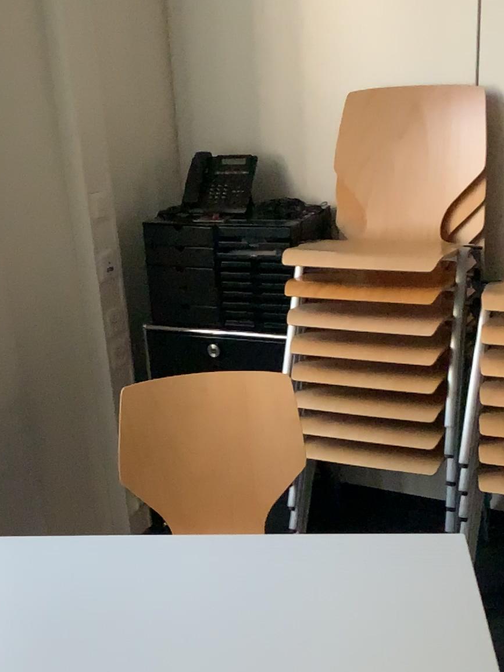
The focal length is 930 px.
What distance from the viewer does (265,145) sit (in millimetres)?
3007

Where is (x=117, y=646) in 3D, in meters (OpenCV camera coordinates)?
(-0.19, 0.45, 1.30)

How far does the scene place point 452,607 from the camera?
4.39 feet

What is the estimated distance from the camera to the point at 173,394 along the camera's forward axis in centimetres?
215

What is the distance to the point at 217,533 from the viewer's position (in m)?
2.16

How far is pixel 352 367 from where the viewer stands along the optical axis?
2539 mm

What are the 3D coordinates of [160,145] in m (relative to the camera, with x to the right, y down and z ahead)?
(-0.30, -0.63, 3.15)

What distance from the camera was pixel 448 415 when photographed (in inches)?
95.6

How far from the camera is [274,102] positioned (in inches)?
116

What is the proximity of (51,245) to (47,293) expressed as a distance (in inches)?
5.5

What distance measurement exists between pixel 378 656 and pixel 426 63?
6.28ft

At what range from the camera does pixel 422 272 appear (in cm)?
237

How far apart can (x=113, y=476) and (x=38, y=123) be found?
1183 millimetres

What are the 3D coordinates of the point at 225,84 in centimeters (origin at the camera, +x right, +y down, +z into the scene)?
(-8, -80, 302)

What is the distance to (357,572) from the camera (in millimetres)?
1441

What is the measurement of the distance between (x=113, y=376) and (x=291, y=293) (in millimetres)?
821
